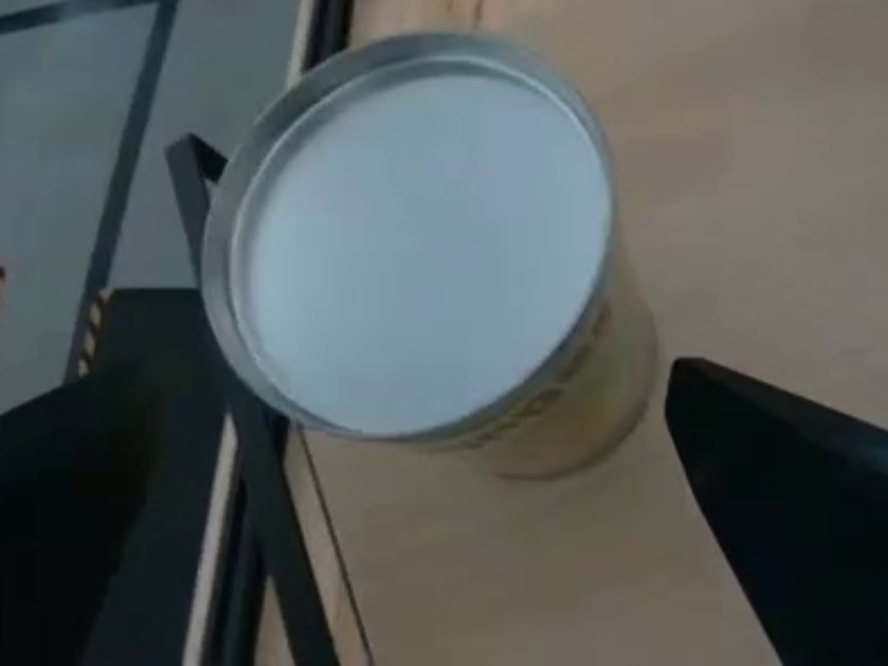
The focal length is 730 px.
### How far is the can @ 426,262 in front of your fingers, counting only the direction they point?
1.1 cm.

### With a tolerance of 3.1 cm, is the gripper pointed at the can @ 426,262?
yes

